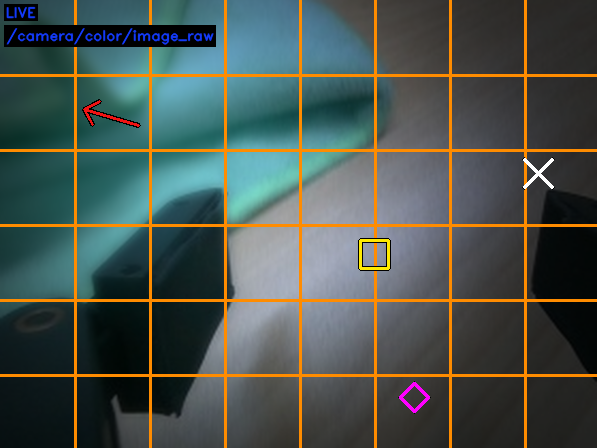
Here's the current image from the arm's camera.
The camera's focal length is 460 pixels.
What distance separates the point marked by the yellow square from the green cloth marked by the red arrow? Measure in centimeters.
9.2
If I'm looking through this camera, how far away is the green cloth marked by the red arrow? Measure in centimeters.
13.5
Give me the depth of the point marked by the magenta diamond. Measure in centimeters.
12.4
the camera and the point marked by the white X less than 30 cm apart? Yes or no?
Yes
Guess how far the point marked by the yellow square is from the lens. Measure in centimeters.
14.4
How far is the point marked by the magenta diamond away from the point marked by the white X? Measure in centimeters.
8.6
